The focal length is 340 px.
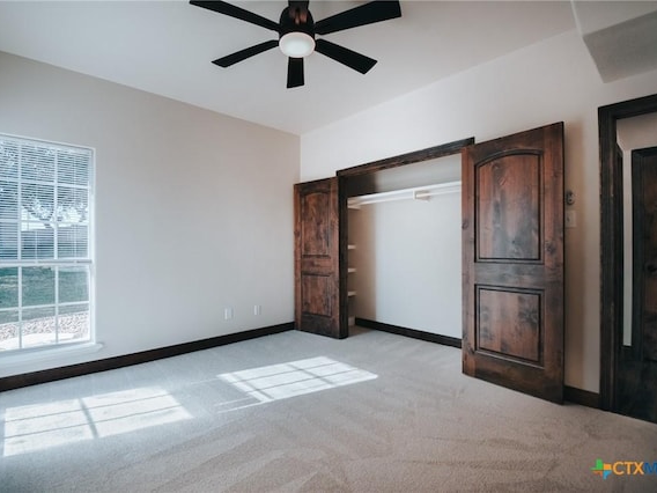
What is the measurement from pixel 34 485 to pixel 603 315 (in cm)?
371

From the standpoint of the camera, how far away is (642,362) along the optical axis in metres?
3.50

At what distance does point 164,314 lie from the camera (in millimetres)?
3749

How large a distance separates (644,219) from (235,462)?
15.3ft

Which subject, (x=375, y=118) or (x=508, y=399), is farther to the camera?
(x=375, y=118)

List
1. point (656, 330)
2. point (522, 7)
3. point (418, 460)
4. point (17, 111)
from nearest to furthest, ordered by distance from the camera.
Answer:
point (418, 460), point (522, 7), point (17, 111), point (656, 330)

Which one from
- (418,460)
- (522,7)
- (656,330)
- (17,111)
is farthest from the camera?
(656,330)

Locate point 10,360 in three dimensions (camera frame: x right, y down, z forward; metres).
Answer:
(-2.75, 0.99, 2.84)

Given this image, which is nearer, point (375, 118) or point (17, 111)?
point (17, 111)

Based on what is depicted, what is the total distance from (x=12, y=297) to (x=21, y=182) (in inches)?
41.0

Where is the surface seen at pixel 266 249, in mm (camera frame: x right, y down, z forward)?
(-883, 41, 4749)

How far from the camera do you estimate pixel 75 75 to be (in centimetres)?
319

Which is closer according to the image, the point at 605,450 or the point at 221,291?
the point at 605,450

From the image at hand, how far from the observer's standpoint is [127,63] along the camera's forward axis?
3.06 metres

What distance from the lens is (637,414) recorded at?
2.46m

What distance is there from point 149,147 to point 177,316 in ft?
6.29

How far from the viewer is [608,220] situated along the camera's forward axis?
8.26ft

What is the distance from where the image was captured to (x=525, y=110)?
116 inches

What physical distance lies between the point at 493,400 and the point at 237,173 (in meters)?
3.75

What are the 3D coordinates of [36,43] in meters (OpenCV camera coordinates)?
(-2.44, -1.69, 2.75)

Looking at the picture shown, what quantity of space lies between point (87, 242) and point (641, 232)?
19.3 feet

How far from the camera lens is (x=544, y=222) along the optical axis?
106 inches

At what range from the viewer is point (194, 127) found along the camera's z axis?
4007 millimetres
